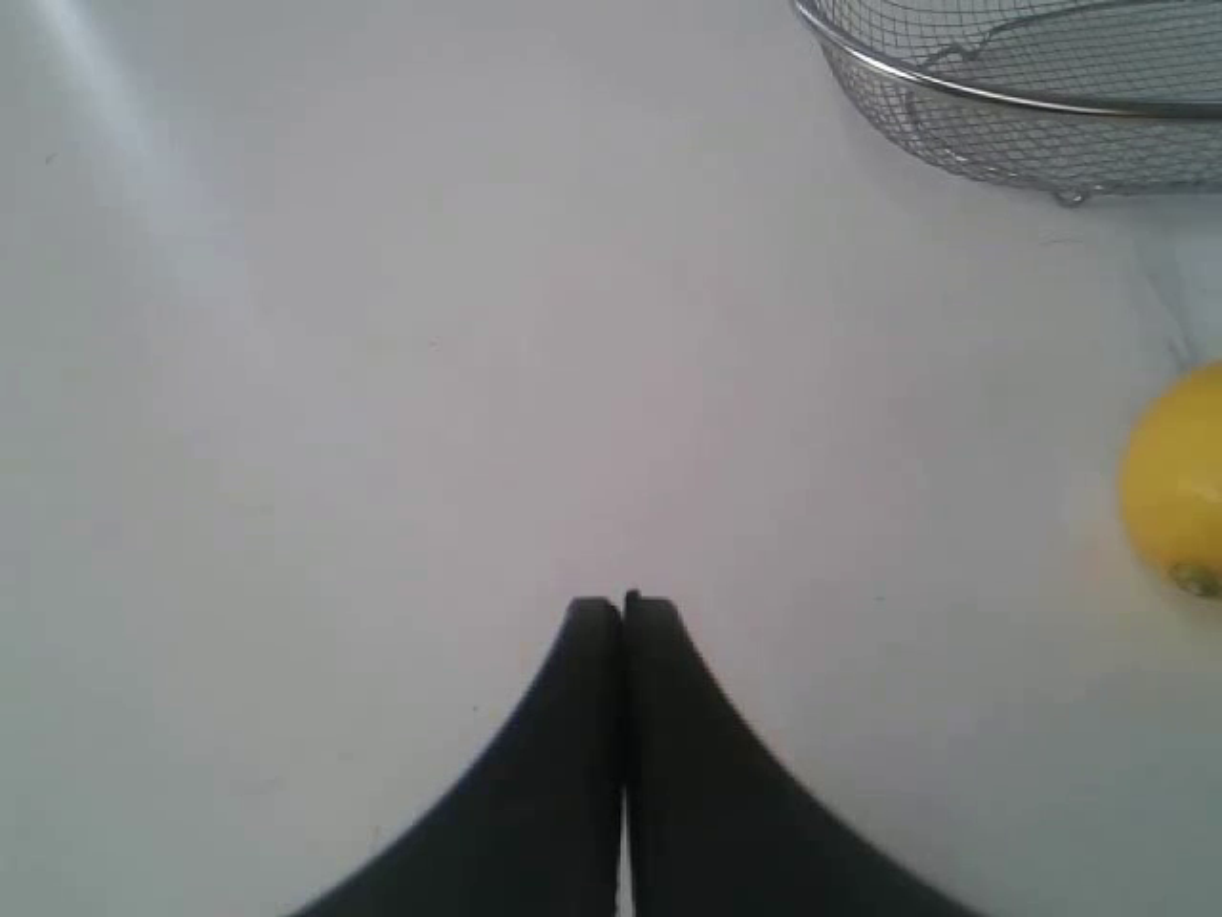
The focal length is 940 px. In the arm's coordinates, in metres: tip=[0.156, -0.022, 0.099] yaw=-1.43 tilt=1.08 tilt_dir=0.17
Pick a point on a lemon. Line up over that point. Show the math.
Lemon: at (1177, 478)
Going straight down, the gripper lands at: (644, 892)
Offset right in the image ≈ 0.118 m
Offset up in the image ≈ 0.071 m
Image right, in the arm's axes = (cos(yaw), sin(yaw)) = (cos(-1.43), sin(-1.43)) = (0.140, -0.990)
Image up, in the arm's axes = (-sin(yaw), cos(yaw)) = (0.990, 0.140)
Move = offset right · image right + offset up · image up = 0.118 · (0.140, -0.990) + 0.071 · (0.990, 0.140) = (0.087, -0.107) m
Target = tip + move = (0.156, -0.022) + (0.087, -0.107) = (0.243, -0.129) m
Length of the move = √(0.087² + (-0.107)²) = 0.138 m
Lined up already (within 0.02 m)? 0.138 ≥ 0.02, so no
